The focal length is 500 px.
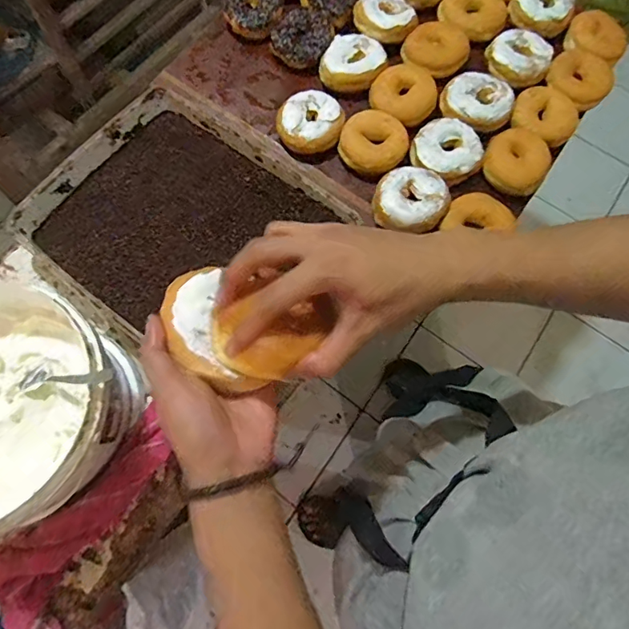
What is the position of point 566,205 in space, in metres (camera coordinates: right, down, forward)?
(0.863, -0.381, 1.699)

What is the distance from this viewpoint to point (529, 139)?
721 mm

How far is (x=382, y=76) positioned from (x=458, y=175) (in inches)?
7.47

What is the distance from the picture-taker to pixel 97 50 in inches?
55.89

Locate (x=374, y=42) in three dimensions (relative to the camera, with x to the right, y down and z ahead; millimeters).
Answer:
(93, -424, 742)

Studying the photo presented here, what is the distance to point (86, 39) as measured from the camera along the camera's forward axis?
1.386 metres

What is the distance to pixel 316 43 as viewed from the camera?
742 millimetres

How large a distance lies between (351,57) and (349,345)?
22.59 inches

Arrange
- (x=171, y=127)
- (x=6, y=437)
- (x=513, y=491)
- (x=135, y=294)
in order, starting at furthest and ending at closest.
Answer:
1. (x=171, y=127)
2. (x=135, y=294)
3. (x=6, y=437)
4. (x=513, y=491)

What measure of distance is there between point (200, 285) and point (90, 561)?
1.261ft

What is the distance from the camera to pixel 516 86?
75.6cm

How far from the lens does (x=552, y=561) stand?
270mm

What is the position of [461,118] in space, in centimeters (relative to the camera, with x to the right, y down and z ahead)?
(21.6, -29.1, 71.7)

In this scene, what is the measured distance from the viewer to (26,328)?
1.772ft

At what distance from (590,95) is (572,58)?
77mm

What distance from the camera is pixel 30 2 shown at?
3.893ft

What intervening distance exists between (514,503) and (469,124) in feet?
1.873

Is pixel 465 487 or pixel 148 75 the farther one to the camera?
pixel 148 75

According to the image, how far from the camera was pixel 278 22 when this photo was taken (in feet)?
2.443

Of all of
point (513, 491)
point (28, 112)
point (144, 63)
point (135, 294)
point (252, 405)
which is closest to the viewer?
point (513, 491)

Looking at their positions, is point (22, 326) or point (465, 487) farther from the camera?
point (22, 326)

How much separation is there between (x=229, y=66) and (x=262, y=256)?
0.565m

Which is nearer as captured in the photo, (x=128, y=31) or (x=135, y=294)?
(x=135, y=294)
